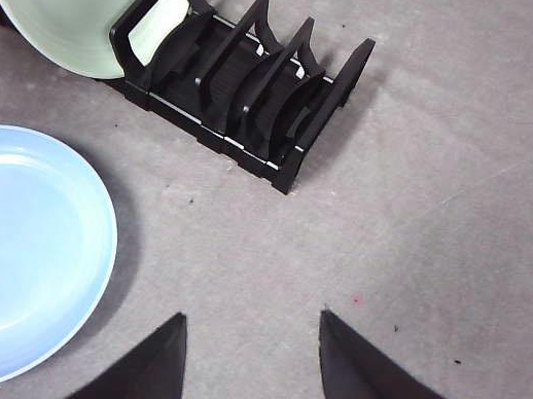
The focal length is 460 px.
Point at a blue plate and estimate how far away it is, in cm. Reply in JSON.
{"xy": [15, 218], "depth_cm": 37.0}
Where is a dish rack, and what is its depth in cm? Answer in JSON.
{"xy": [256, 99], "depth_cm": 35.3}
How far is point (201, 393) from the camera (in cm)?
34.2
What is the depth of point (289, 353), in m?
0.357
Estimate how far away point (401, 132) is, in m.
0.432
